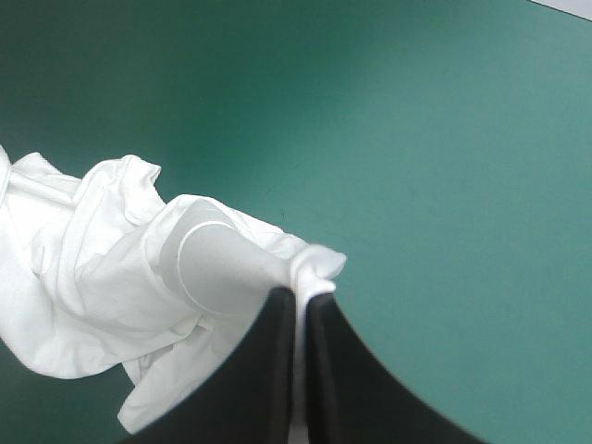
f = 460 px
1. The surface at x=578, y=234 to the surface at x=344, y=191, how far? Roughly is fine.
23 cm
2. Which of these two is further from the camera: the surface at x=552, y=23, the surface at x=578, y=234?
the surface at x=552, y=23
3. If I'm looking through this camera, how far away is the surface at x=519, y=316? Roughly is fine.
42 cm
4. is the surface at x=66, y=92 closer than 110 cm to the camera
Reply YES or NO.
YES
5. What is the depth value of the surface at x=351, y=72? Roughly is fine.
51 cm
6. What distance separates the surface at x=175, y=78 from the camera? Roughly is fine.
50 cm
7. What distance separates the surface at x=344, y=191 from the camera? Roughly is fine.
46 cm
